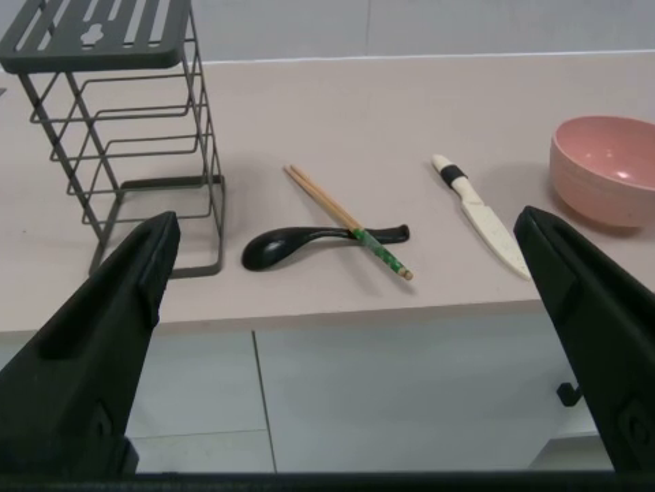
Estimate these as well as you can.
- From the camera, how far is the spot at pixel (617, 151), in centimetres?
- The camera is 50.2 cm from the spot at pixel (617, 151).
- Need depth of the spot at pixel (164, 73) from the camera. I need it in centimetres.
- 78.3 cm or so.
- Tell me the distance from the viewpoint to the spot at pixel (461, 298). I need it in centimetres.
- It's roughly 38.6 cm from the lens.
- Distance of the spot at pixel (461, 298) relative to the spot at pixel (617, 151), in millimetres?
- Approximately 282 mm.
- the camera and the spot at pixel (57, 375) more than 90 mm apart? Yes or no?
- no
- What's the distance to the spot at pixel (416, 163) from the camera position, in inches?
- Close to 22.0 in.
